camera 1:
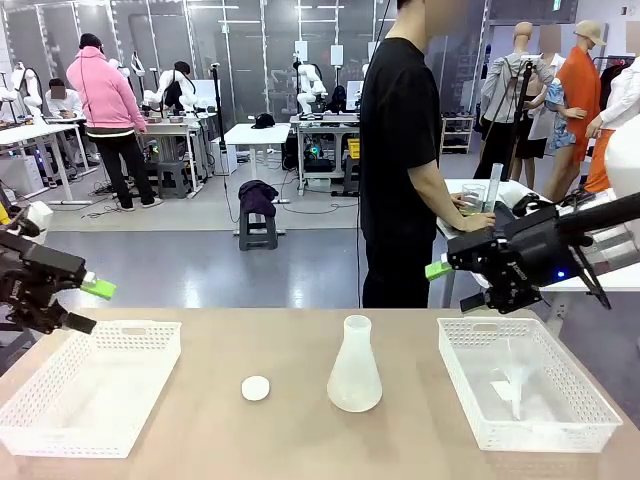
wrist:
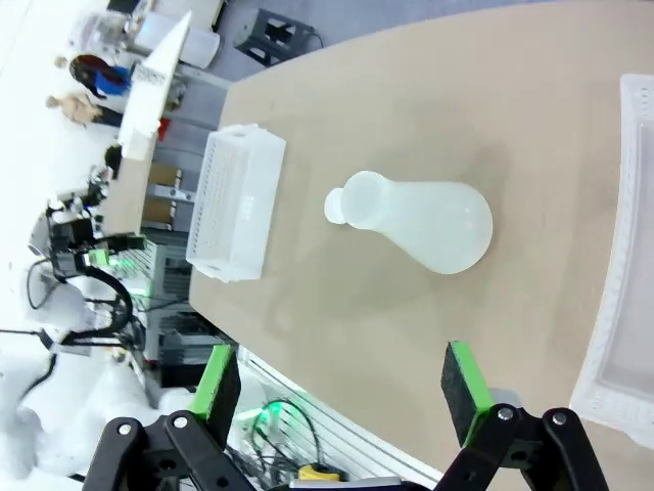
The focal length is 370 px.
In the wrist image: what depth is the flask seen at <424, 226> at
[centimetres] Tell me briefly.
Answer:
Approximately 31.2 centimeters.
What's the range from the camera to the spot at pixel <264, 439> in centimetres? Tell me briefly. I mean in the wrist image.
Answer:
Maybe 81.2 centimeters.
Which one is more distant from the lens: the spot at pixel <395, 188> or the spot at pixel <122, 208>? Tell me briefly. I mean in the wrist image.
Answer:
Farther: the spot at pixel <122, 208>
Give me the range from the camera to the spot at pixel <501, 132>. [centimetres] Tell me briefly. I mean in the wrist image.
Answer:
Roughly 38.1 centimeters from the viewpoint.
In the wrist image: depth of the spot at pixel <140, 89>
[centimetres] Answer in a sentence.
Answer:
I'd estimate 190.1 centimeters.
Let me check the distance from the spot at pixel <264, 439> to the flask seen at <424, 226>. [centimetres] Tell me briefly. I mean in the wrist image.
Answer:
Close to 73.2 centimeters.
